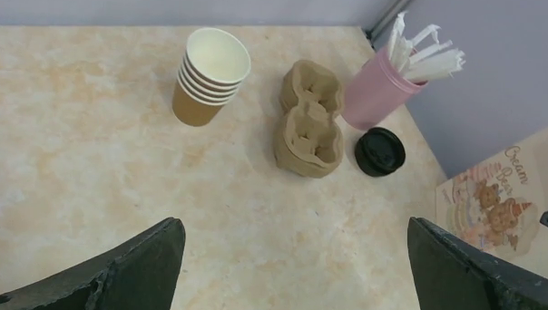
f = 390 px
Can you measure point (397, 198) to point (499, 88) in meters? -> Looks like 0.324 m.
Can you measure point (125, 164) to point (161, 111) in meters? -> Looks like 0.109 m.
Can you measure point (396, 93) to point (164, 198) in meters? -> Looks like 0.440 m.
Estimate depth: point (396, 93). Report lengths in meters. -> Around 0.708 m.
quick q: point (397, 198) farther from cam than point (161, 111)? (yes/no) -> yes
